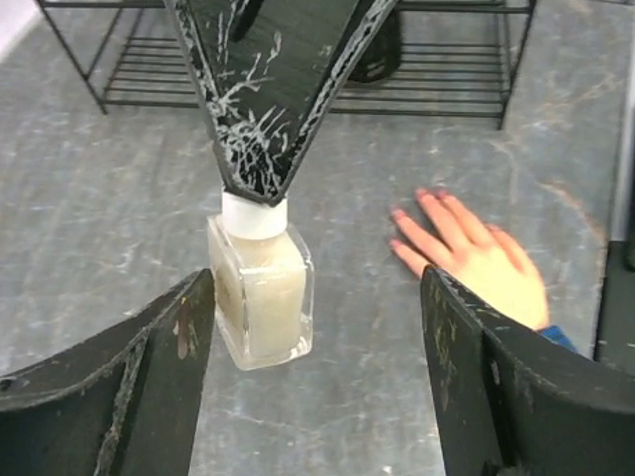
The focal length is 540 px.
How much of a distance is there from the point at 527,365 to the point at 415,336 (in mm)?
367

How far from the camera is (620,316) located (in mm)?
433

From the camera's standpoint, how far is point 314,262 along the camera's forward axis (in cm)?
48.4

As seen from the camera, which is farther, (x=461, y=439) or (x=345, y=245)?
(x=345, y=245)

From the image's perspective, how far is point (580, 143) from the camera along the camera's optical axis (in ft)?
1.701

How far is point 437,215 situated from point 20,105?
48.7 cm

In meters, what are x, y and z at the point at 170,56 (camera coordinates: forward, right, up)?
(0.629, -0.172, 0.214)

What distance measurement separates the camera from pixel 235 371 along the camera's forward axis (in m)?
0.443

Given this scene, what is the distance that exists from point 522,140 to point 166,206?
35.4 cm

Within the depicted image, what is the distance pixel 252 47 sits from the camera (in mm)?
104

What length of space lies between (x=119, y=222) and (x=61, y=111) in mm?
180

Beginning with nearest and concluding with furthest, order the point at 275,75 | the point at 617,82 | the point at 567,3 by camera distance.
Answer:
1. the point at 275,75
2. the point at 617,82
3. the point at 567,3

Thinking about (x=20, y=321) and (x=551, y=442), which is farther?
(x=20, y=321)

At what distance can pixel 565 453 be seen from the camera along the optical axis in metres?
0.067

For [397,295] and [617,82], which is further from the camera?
[617,82]

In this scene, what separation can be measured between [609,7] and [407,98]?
10.82 inches

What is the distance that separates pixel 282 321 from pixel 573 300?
1.230 ft

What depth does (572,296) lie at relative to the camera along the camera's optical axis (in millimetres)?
446

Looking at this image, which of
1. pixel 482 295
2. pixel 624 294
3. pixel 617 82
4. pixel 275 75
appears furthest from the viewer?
pixel 617 82

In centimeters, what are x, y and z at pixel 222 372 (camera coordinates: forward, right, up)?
(44.3, -7.7, -10.9)

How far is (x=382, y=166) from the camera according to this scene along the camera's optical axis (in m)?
0.526

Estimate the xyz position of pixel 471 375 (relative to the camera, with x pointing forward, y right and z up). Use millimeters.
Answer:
(103, 29, -26)

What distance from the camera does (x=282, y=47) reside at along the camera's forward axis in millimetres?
105
